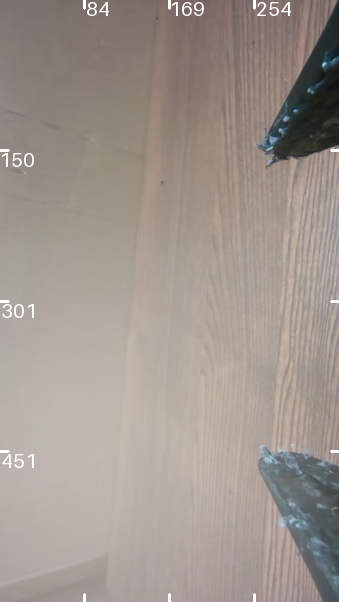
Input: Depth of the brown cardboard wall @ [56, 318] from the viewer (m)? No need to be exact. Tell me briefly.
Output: 0.56 m or so.
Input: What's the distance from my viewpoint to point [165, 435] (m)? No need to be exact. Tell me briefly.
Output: 0.46 m or so.
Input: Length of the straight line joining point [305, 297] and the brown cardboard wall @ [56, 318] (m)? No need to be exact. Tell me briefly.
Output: approx 0.44 m
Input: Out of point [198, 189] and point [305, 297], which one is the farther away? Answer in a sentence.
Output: I think point [198, 189].
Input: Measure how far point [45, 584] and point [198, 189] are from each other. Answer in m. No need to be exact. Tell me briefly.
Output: Estimated: 0.75 m.
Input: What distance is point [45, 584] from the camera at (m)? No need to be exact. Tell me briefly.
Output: 0.56 m or so.
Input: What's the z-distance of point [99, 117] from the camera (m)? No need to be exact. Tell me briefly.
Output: Depth: 0.60 m.
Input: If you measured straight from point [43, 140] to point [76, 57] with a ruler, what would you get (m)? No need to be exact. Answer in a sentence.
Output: That's roughly 0.18 m.
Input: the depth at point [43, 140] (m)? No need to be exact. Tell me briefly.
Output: Maybe 0.55 m.
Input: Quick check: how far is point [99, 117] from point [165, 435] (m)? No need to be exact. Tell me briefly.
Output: Approximately 0.60 m.
